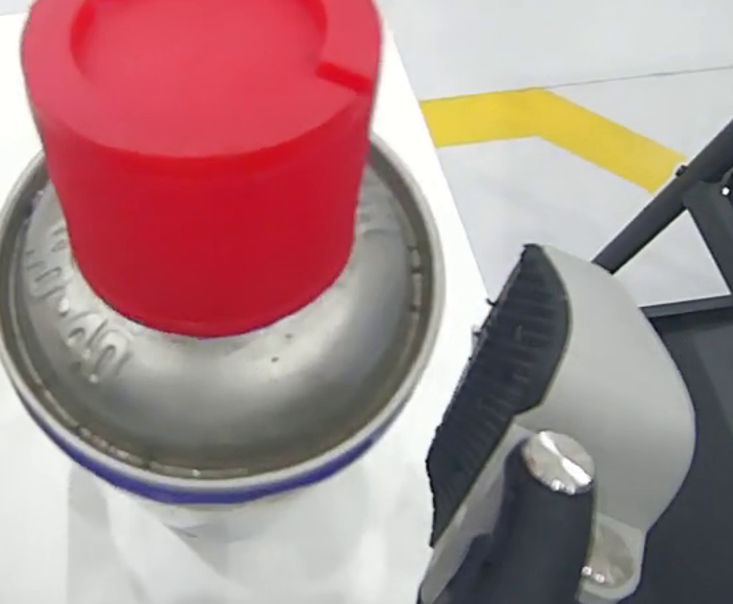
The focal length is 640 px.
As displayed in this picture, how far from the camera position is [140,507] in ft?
0.695

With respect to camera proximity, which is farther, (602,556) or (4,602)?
(4,602)

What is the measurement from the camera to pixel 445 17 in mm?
1180

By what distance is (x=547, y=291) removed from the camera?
10.1 centimetres

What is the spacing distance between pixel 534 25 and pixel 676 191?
76.0 cm

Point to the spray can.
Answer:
(198, 169)

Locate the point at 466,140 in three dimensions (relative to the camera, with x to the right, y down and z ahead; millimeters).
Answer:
(155, -260, 1063)

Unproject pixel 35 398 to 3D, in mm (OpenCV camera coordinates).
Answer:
(-52, 16, 92)

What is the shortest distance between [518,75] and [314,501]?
105.9 centimetres

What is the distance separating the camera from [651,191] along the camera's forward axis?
106.2 cm

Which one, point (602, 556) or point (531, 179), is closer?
point (602, 556)

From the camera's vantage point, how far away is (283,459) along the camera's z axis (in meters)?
0.095

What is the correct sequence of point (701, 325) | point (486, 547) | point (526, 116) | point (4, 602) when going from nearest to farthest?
point (486, 547)
point (4, 602)
point (701, 325)
point (526, 116)

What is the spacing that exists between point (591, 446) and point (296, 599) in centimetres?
15.7

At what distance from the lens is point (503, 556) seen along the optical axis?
0.249 ft

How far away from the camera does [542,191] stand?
1.040 meters

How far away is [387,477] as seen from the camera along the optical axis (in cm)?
23.3

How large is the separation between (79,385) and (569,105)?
3.765ft
